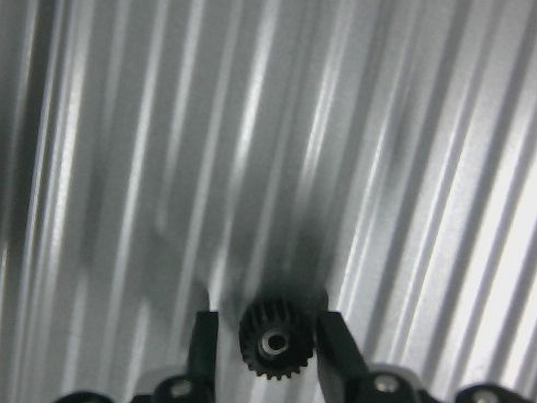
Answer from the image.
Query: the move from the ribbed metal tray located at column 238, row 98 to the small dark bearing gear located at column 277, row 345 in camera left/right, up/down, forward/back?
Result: right by 1.1 cm, down by 7.2 cm, forward by 0.3 cm
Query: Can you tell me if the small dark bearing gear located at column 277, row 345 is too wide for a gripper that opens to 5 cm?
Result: no
